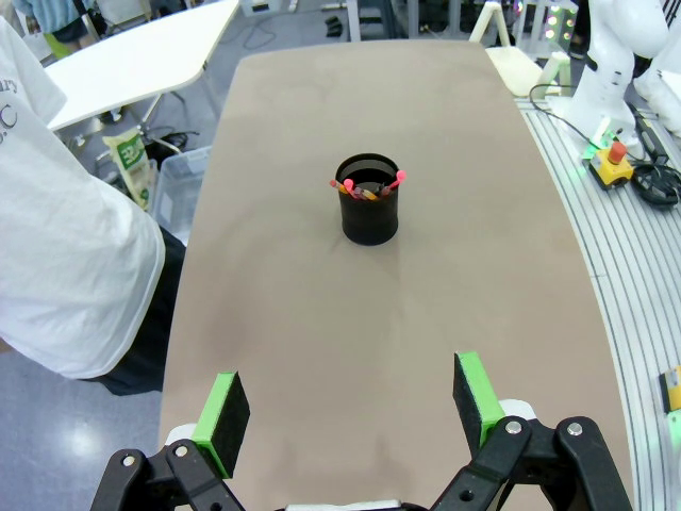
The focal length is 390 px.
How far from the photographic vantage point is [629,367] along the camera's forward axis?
53.4 cm

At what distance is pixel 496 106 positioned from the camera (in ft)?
2.213

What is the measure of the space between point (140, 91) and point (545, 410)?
1106 millimetres

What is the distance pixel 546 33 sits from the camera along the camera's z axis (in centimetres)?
223.5

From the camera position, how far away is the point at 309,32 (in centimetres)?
273.2

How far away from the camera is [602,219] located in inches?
26.93

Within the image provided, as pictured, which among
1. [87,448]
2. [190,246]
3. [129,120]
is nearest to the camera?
[190,246]

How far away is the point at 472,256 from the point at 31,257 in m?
0.634

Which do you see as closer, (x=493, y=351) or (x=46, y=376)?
(x=493, y=351)

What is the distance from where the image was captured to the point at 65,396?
139.2cm

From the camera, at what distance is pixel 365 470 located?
0.394 metres

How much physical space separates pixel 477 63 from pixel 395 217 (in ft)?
1.702

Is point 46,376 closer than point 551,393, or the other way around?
point 551,393

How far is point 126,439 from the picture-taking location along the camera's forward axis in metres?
1.297

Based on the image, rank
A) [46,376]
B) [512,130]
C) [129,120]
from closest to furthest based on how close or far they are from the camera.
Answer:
1. [512,130]
2. [46,376]
3. [129,120]

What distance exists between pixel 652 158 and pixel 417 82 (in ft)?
2.119

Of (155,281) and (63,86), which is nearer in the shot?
(155,281)

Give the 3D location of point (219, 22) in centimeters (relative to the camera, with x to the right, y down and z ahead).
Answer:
(-39.1, -76.4, 100.1)

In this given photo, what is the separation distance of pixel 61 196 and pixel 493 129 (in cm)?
73.5

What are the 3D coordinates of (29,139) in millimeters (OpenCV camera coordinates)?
(-446, -178, 393)

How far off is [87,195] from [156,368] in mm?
386

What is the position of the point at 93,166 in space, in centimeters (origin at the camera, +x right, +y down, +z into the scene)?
(-169.2, -66.9, 215.5)

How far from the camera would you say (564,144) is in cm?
79.0
